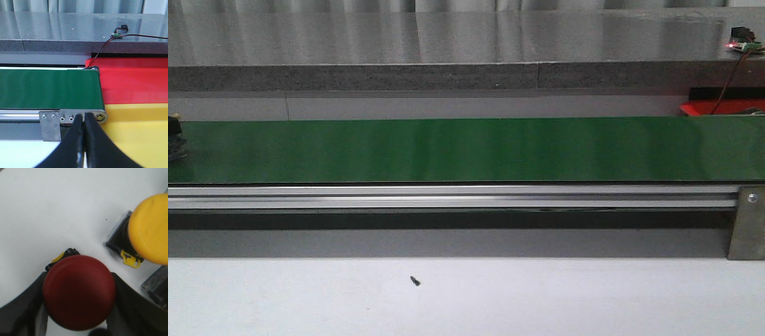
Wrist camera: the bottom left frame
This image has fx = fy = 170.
A gripper closing on the red button at (x=79, y=292) needs an opening of about 4.0 centimeters.
